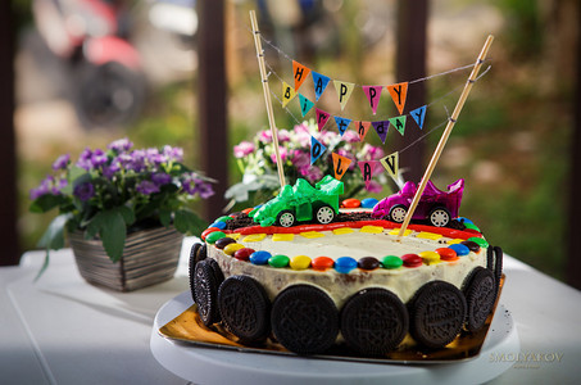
**Where along the depth axis is the chocolate sandwich cookie at pixel (x=304, y=320), counting from the camera? Answer in a sentence.**
I'd estimate 64.5 cm.

**Ignore everything else; how wide is the chocolate sandwich cookie at pixel (x=304, y=320)? Answer in a sentence.**
That'd be about 4.6 cm.

**Please, the length of the birthday cake at pixel (x=346, y=271)? Tell me briefly.**
20.5 cm or so.

**i need the depth for the wooden skewer at pixel (x=446, y=135)
Tell me briefly.**
About 68.5 cm from the camera.

**So how far away from us is the flower arrangement at pixel (x=118, y=194) in this picture? Tell me briefly.**
About 84.8 cm from the camera.

**Figure out whether the flower pot at pixel (x=135, y=259) or the birthday cake at pixel (x=346, y=271) is nearer the camera. Answer in a sentence.**
The birthday cake is closer.

